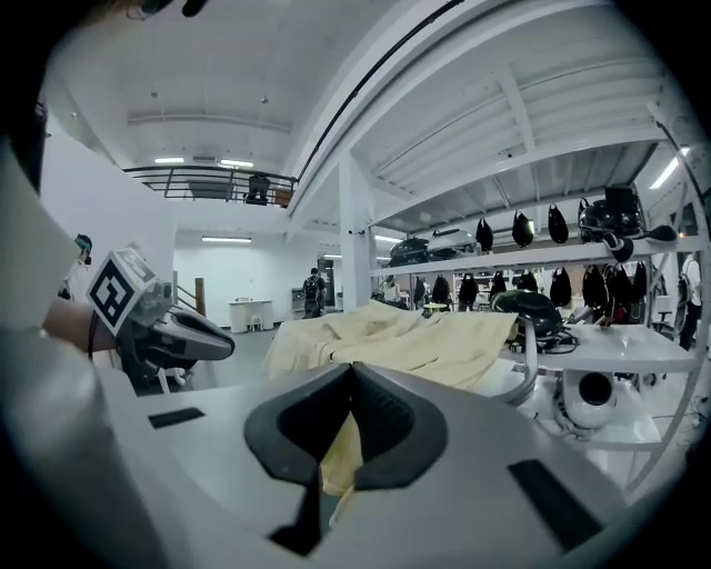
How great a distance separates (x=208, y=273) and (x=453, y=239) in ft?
16.430

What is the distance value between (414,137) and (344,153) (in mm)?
820

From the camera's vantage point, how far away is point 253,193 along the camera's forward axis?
3.316 metres

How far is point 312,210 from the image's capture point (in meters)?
2.752

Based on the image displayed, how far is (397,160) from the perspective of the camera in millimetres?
1876

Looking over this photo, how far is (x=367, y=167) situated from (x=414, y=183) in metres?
1.240

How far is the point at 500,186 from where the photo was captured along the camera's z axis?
0.691 metres

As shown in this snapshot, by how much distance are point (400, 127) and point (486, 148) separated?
121.3 centimetres

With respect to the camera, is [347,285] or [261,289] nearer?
[347,285]

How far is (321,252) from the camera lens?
5355 mm

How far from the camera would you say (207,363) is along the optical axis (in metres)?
1.785

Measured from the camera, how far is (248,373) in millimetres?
1736

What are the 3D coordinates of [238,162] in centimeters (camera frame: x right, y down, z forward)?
(-416.4, -421.6, 451.4)

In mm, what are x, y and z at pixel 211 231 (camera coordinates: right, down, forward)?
(-3691, -1274, 3447)

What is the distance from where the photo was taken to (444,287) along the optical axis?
1.430 meters

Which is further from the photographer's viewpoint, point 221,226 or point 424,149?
point 221,226

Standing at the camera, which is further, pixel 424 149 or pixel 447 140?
pixel 424 149

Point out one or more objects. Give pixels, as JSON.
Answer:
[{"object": "draped cloth", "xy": [412, 340]}]
